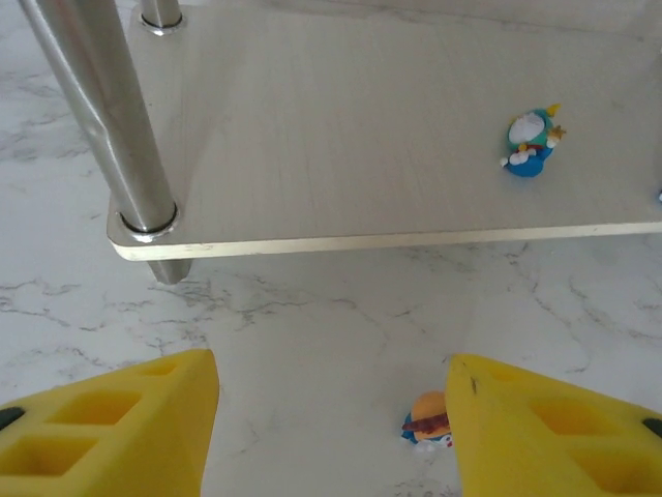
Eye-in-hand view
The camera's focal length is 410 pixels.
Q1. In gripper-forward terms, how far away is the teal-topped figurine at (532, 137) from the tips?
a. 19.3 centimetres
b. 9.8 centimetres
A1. a.

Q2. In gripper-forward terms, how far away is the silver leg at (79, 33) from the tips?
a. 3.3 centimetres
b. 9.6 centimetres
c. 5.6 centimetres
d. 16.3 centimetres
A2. c.

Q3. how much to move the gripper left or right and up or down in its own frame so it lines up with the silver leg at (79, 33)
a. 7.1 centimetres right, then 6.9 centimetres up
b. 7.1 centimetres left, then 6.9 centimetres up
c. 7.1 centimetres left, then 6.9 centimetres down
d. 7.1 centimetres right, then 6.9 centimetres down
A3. b.

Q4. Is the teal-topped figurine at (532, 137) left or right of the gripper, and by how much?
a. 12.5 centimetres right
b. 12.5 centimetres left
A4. a.

